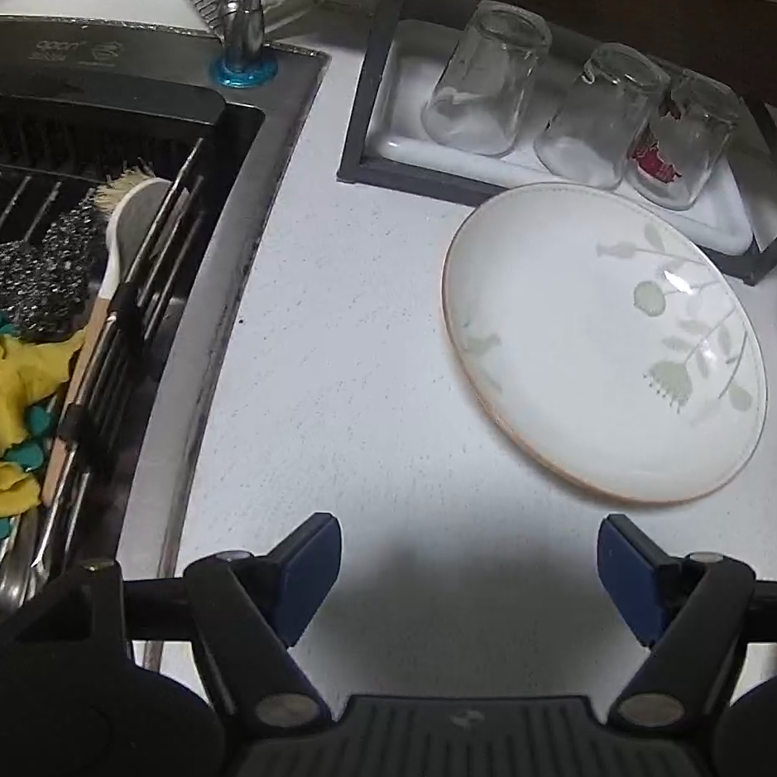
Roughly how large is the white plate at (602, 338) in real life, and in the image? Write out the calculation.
Physical size ~ 18.2 cm
Edge pixels: (473, 212), (734, 473)
Size in the image = sqrt((734 - 473)**2 + (473 - 212)**2) = 369 px
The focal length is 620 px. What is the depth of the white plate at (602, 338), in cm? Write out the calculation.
Depth = focal length * physical size / size in the image = 620 * 18.2 / 369 = 30.6 cm
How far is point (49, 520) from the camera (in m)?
0.23
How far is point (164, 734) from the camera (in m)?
0.05
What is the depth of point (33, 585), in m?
0.21
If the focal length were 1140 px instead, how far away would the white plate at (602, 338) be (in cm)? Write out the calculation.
Depth = focal length * physical size / size in the image = 1140 * 18.2 / 369 = 56.2 cm
